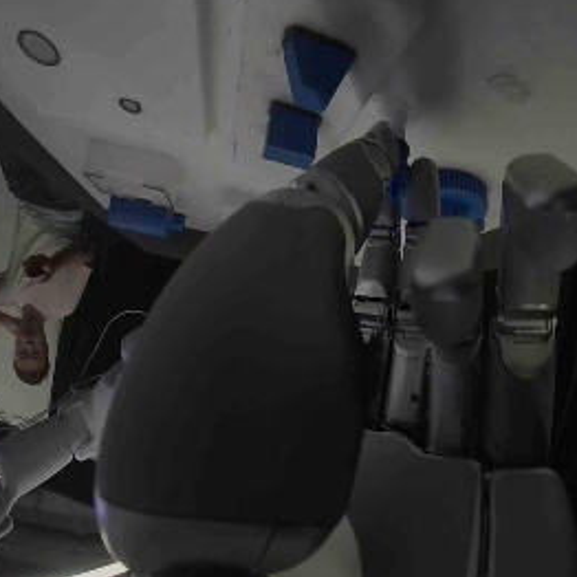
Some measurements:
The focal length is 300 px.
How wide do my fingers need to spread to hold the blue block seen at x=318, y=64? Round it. roughly 2 centimeters
